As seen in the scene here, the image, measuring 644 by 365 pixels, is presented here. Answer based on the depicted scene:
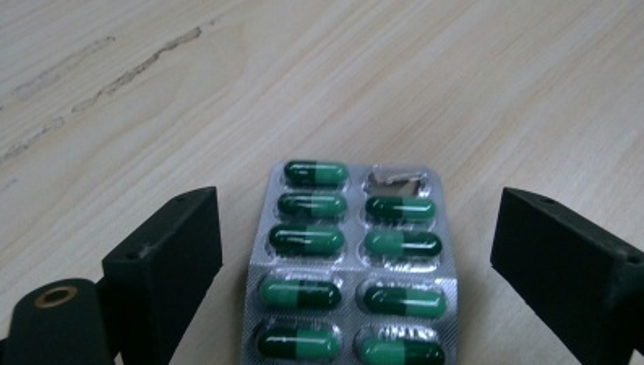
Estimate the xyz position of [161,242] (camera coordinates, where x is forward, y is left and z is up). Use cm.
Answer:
(6.6, 3.0, -1.1)

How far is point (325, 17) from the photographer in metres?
0.155

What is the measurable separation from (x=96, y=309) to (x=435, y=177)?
0.100 m

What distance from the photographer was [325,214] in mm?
109

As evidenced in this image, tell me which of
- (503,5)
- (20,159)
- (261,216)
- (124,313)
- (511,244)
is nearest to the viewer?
(124,313)

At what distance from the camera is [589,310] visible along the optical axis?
0.063 metres

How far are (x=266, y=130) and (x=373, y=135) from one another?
40 mm

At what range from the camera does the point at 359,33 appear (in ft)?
0.494

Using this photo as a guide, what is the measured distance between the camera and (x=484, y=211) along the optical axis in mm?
118

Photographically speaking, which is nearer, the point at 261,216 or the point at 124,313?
the point at 124,313

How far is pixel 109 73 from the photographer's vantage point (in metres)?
0.147

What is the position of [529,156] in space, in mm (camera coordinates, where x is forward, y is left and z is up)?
(125, -75, 9)

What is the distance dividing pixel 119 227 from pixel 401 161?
101 millimetres

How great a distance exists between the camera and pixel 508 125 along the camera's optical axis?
5.13 inches

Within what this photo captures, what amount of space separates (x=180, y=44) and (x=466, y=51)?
0.397 feet

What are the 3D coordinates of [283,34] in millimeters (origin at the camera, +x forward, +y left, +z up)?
(151, 17, 64)

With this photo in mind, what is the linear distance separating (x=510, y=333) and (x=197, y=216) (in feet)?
0.310

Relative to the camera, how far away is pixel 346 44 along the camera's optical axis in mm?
149

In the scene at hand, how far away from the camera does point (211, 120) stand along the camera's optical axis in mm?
137

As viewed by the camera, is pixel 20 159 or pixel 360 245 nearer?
pixel 360 245

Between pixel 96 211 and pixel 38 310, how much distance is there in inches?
3.05

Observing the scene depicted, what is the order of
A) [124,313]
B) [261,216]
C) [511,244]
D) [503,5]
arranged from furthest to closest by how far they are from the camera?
[503,5] → [261,216] → [511,244] → [124,313]

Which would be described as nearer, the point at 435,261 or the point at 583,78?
the point at 435,261
